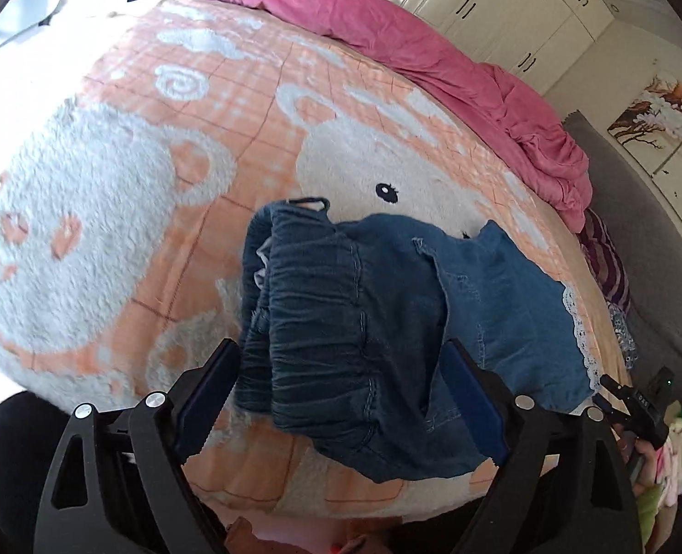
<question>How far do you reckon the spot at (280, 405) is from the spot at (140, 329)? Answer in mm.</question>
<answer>73 mm</answer>
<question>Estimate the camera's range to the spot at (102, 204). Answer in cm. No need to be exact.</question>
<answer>11 cm</answer>
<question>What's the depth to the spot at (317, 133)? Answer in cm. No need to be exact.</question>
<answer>25 cm</answer>
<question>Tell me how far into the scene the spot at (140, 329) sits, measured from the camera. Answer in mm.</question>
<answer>104 mm</answer>
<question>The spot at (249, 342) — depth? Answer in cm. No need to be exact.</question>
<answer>12 cm</answer>
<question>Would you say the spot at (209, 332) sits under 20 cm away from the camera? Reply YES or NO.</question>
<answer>YES</answer>
